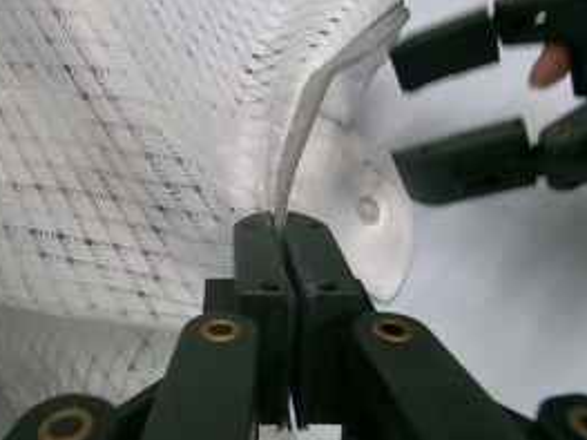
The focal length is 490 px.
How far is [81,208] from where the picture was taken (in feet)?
0.354

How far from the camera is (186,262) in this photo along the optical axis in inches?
4.50

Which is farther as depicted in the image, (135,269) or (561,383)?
(561,383)

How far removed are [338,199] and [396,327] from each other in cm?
12.7

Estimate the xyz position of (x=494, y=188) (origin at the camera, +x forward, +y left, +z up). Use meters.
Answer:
(0.169, -0.065, 0.010)

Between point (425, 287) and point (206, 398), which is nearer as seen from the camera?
point (206, 398)

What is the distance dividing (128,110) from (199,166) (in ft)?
0.084

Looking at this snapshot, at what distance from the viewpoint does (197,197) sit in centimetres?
11.2

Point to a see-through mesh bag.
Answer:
(54, 126)

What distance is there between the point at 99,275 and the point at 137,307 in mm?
11

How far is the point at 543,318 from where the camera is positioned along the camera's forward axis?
206mm

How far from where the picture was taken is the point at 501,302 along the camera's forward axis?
0.206 metres

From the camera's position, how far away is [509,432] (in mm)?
53

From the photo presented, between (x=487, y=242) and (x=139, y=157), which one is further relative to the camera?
(x=487, y=242)

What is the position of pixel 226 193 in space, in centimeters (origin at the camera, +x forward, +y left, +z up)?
(11.7, 1.6, 0.6)

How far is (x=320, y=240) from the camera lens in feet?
0.310

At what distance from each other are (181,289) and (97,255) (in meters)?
0.021

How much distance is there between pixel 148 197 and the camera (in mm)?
109
